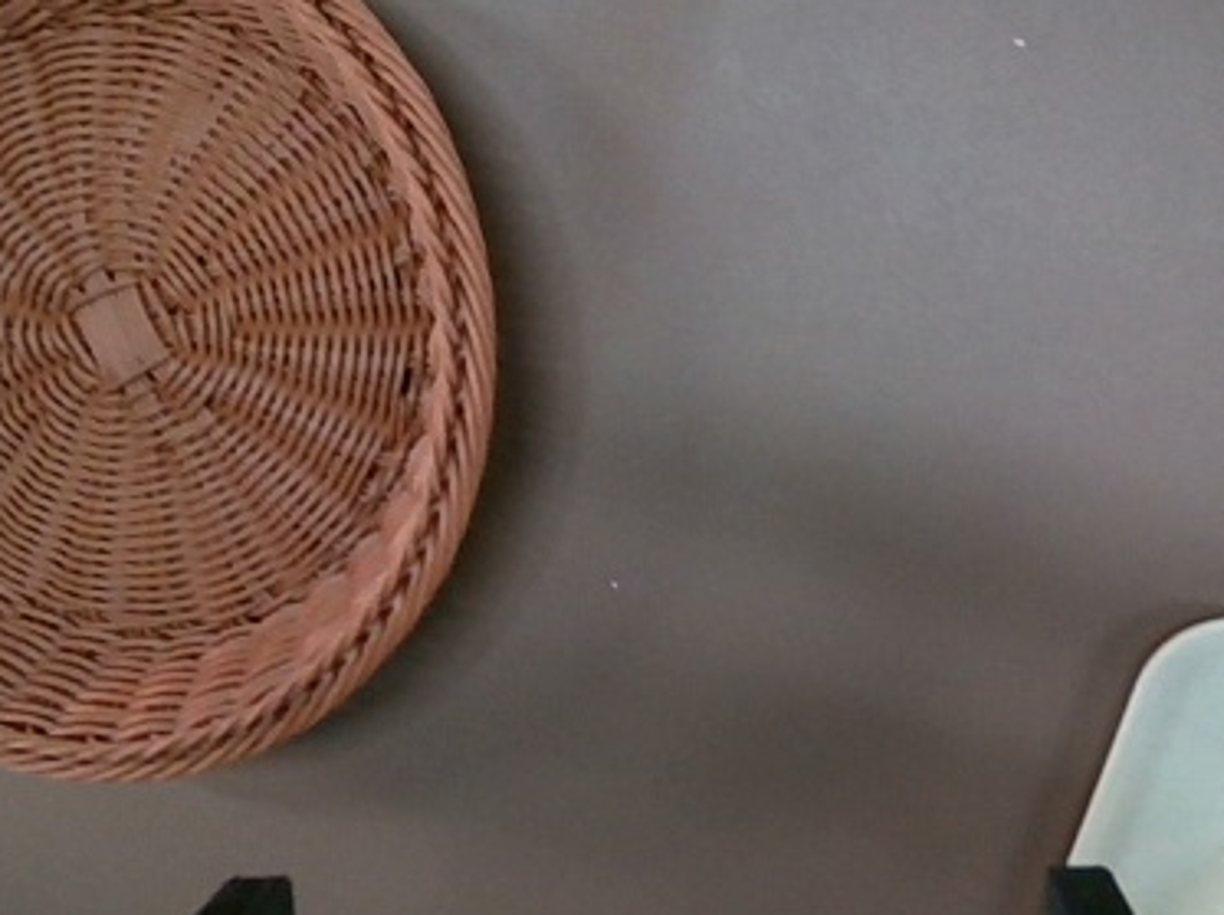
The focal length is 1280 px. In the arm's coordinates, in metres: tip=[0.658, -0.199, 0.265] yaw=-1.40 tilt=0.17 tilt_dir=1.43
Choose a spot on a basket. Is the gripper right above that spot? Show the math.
Basket: at (96, 300)
Spot straight below the gripper: (845, 491)
Offset right in the picture ~ -0.263 m
Offset up in the picture ~ 0.067 m
Picture right, in the arm's axes = (cos(yaw), sin(yaw)) = (cos(-1.40), sin(-1.40)) = (0.170, -0.985)
Picture up, in the arm's axes = (-sin(yaw), cos(yaw)) = (0.985, 0.170)
Move = offset right * picture right + offset up * picture up = -0.263 * (0.170, -0.985) + 0.067 * (0.985, 0.170) = (0.021, 0.270) m
Goal = tip + move = (0.658, -0.199) + (0.021, 0.270) = (0.679, 0.071) m
Distance to move = sqrt(0.021**2 + 0.270**2) = 0.271 m
Lined up (within 0.02 m)? 0.271 >= 0.02, so no
